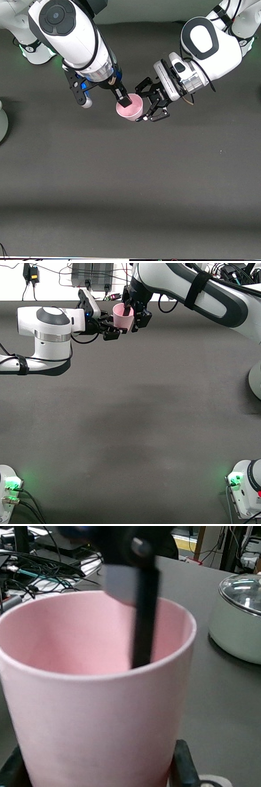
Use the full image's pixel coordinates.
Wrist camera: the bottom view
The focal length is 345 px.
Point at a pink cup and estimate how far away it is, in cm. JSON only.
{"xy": [95, 726], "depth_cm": 9.4}
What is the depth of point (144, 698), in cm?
9.3
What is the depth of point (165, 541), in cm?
12.1
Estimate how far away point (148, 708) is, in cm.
9.6
